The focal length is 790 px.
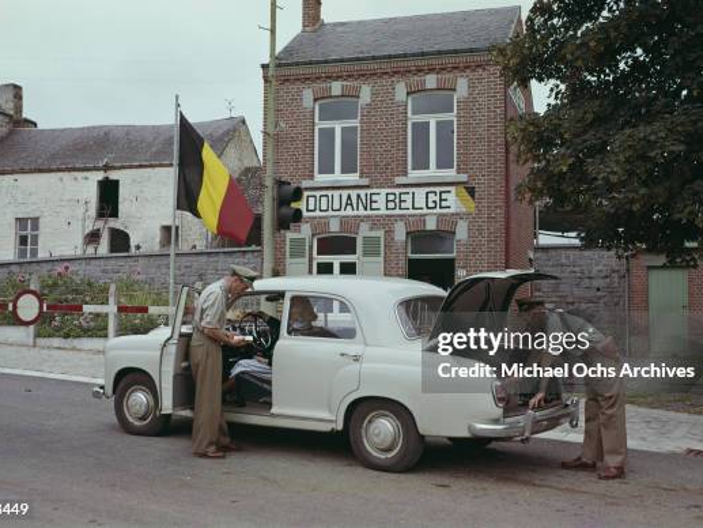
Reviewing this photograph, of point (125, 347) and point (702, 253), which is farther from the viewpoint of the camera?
point (702, 253)

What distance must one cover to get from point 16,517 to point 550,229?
1142 inches

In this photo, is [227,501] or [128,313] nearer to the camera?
[227,501]

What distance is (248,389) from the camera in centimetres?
785

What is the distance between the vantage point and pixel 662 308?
884 inches

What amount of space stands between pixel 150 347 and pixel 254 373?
3.79ft

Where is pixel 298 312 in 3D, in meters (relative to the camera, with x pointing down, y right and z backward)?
(0.46, -0.51, -7.56)

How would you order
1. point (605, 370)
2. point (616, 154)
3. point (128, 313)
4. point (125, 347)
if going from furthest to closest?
point (128, 313), point (616, 154), point (125, 347), point (605, 370)

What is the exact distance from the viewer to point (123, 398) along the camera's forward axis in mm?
8322

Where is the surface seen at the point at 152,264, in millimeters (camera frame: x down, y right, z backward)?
(19, -5452, -21686)

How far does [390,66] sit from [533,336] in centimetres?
1317

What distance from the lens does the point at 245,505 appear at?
582 centimetres

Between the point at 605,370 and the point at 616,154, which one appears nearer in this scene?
the point at 605,370

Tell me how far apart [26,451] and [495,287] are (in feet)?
15.2

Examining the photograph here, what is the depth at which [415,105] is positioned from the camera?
63.2ft

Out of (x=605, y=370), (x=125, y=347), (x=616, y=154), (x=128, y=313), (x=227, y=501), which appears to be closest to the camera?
(x=227, y=501)

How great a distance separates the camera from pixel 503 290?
288 inches

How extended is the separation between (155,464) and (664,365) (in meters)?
11.9

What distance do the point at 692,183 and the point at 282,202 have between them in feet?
18.6

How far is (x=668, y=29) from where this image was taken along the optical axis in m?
10.8

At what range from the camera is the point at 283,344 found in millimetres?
7457

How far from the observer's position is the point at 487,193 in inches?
727

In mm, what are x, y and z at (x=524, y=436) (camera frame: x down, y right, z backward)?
(1451, 1457, -6681)
